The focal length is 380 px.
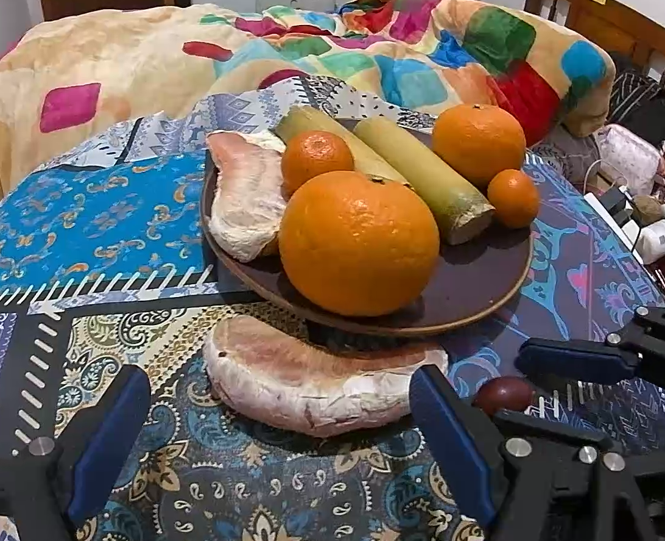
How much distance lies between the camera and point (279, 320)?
0.17m

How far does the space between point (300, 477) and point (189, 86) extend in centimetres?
47.0

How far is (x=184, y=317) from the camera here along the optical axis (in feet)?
0.54

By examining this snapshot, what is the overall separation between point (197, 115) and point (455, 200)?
1.011ft

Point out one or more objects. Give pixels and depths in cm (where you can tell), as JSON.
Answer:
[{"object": "brown plate", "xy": [481, 297], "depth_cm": 16.8}, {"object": "colourful quilt", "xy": [280, 53]}]

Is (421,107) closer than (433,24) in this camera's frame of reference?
Yes

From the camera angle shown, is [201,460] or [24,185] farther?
[24,185]

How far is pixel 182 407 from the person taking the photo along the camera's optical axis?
0.14 meters

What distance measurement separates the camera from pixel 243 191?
0.18 m

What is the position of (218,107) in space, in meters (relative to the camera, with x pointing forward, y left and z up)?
(0.372, 0.122, 0.181)

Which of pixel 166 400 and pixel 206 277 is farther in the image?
pixel 206 277

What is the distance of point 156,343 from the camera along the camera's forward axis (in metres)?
0.15

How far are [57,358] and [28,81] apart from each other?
1.763ft

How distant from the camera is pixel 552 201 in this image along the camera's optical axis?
10.58 inches

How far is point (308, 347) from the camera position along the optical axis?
148 millimetres

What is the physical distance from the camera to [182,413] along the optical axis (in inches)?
5.27

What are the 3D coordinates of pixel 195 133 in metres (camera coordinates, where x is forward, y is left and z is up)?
(0.372, 0.147, 0.151)

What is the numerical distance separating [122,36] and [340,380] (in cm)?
73.2
